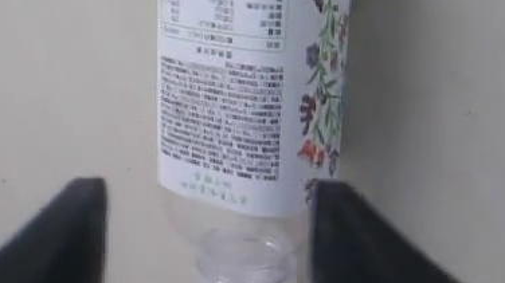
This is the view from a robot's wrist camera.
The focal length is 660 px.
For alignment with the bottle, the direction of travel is right.
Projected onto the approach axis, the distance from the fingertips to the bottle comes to 9.7 cm.
